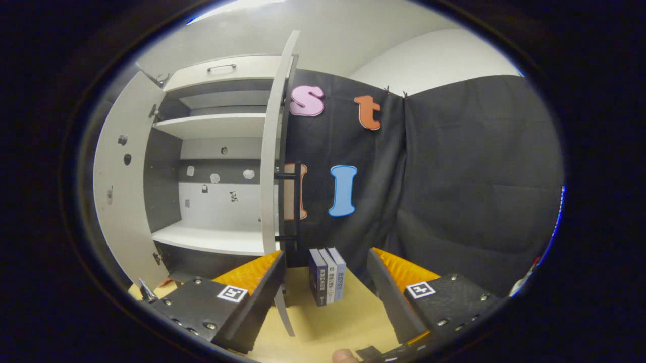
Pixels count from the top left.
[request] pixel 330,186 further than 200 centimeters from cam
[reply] No
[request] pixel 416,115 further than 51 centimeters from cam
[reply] Yes
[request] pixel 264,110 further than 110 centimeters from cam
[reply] No
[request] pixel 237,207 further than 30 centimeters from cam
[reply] Yes
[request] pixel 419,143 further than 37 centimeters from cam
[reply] Yes
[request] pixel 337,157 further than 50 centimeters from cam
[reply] Yes
